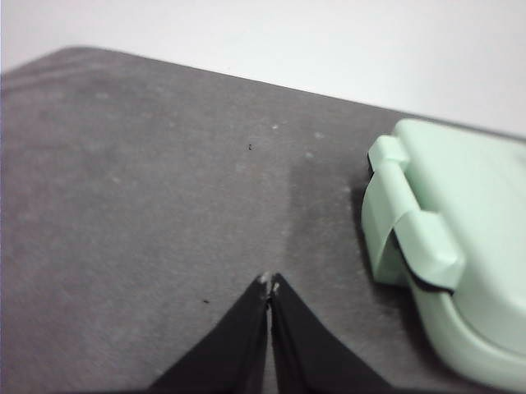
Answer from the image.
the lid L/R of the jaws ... right
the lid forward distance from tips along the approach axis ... 14 centimeters
